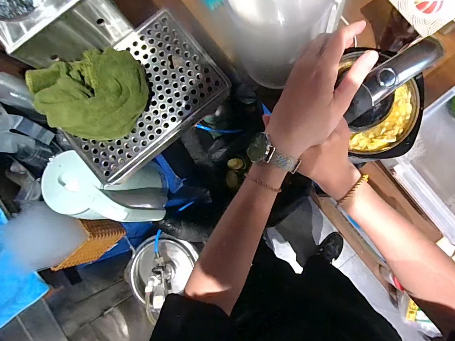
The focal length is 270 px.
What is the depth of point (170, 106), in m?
0.39
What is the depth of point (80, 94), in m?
0.33
